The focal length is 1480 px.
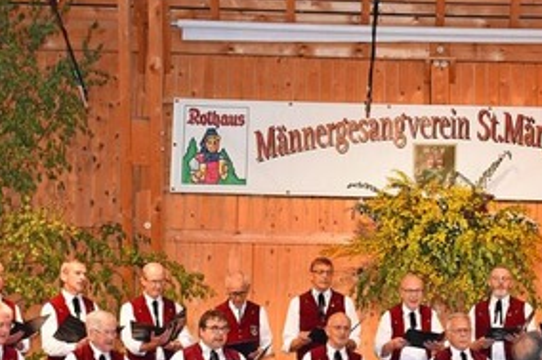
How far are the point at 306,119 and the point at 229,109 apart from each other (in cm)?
65

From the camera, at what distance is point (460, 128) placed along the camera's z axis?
12.5m

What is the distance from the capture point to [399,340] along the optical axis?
988 centimetres

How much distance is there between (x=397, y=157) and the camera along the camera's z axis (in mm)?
12451

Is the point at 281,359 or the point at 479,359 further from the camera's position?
the point at 281,359

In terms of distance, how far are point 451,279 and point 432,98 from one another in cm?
210

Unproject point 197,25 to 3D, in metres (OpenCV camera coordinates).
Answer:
(-0.62, -1.32, 12.77)

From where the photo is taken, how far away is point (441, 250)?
11135mm

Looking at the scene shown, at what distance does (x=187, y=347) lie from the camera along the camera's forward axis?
8.74 m

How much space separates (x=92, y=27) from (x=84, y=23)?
0.50m

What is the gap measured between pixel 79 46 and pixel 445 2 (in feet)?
10.3

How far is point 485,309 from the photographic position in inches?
406

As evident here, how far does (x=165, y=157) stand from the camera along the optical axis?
1255cm

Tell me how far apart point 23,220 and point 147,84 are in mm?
1569

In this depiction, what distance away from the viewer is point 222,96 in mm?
12708

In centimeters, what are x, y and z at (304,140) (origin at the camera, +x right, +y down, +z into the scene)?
(28, -34, 1251)

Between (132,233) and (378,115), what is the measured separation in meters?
2.31

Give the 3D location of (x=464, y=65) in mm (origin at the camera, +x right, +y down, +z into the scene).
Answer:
(1667, -988, 12711)

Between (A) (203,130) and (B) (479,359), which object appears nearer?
(B) (479,359)

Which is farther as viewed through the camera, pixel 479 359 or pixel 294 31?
pixel 294 31

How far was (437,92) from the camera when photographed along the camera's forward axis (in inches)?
497
